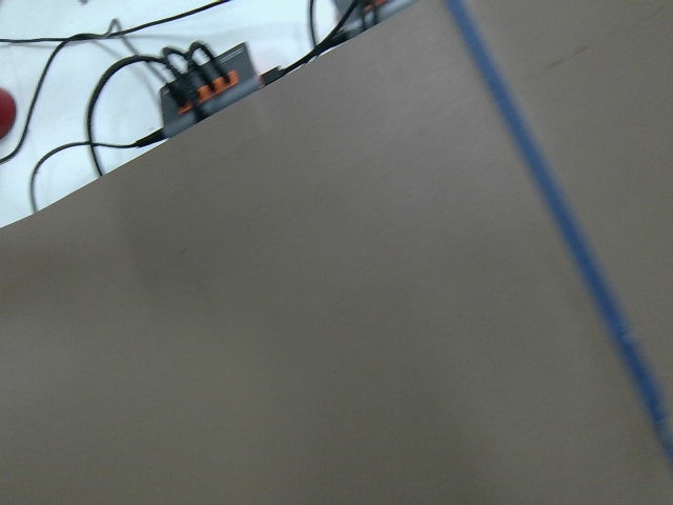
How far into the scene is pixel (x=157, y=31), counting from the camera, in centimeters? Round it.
48 centimeters
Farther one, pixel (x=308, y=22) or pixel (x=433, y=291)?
Pixel (x=308, y=22)
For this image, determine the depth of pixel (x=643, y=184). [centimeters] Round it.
26 centimeters
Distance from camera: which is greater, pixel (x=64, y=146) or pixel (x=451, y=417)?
Pixel (x=64, y=146)
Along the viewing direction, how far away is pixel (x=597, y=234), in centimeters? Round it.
27 centimeters
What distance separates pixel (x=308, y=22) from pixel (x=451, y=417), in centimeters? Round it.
35 centimeters
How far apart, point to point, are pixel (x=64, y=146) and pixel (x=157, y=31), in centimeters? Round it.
15 centimeters
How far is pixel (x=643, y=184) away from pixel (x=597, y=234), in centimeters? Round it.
4 centimeters
